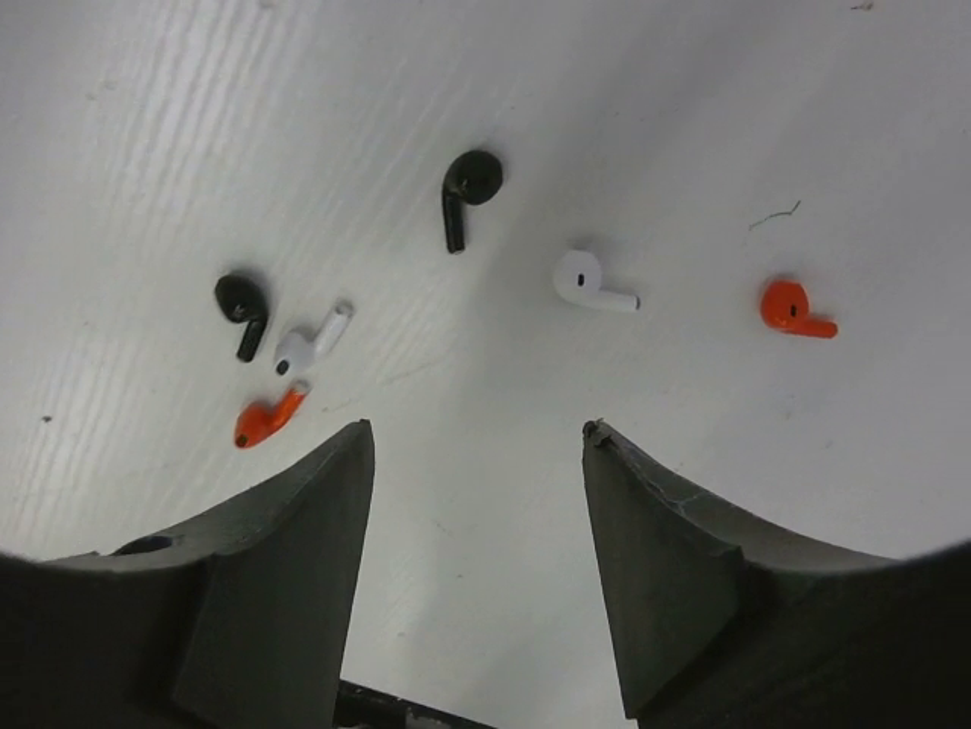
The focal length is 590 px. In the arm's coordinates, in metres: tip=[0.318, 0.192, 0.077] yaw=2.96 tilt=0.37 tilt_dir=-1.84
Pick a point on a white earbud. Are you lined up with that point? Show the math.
White earbud: at (578, 274)
Where the gripper would land: (472, 322)
Error right in the image ≈ 0.034 m
Error up in the image ≈ 0.020 m
Image right, in the arm's axes = (cos(yaw), sin(yaw)) = (cos(2.96), sin(2.96)) = (-0.984, 0.181)
Image up, in the arm's axes = (-sin(yaw), cos(yaw)) = (-0.181, -0.984)
Move = error right × image right + error up × image up = 0.034 × (-0.984, 0.181) + 0.020 × (-0.181, -0.984) = (-0.037, -0.014) m
Target = tip + move = (0.318, 0.192) + (-0.037, -0.014) = (0.281, 0.178) m
Distance to move = √((-0.037)² + (-0.014)²) = 0.040 m
Lined up (within 0.02 m)? 0.040 ≥ 0.02, so no
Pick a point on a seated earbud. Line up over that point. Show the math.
Seated earbud: at (240, 299)
Where the gripper would land: (472, 322)
Error right in the image ≈ -0.076 m
Error up in the image ≈ 0.014 m
Image right, in the arm's axes = (cos(yaw), sin(yaw)) = (cos(2.96), sin(2.96)) = (-0.984, 0.181)
Image up, in the arm's axes = (-sin(yaw), cos(yaw)) = (-0.181, -0.984)
Move = error right × image right + error up × image up = -0.076 × (-0.984, 0.181) + 0.014 × (-0.181, -0.984) = (0.072, -0.028) m
Target = tip + move = (0.318, 0.192) + (0.072, -0.028) = (0.390, 0.164) m
Distance to move = √(0.072² + (-0.028)²) = 0.077 m
Lined up before moving (within 0.02 m)? 0.077 ≥ 0.02, so no
